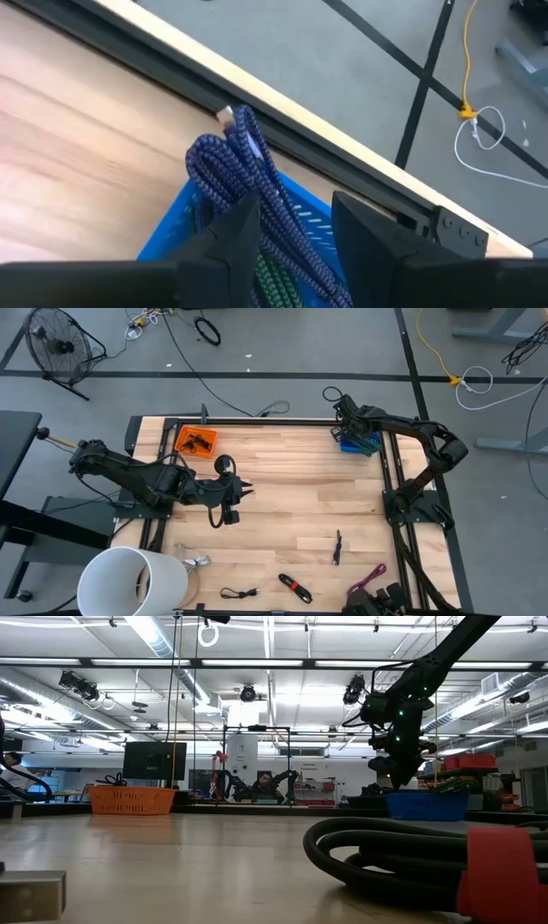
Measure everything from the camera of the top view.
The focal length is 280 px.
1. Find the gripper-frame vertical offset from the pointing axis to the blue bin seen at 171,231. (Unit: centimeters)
1.7 cm down
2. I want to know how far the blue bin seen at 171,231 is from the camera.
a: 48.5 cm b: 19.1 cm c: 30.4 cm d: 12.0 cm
d
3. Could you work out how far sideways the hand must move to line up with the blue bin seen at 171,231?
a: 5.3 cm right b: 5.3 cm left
b
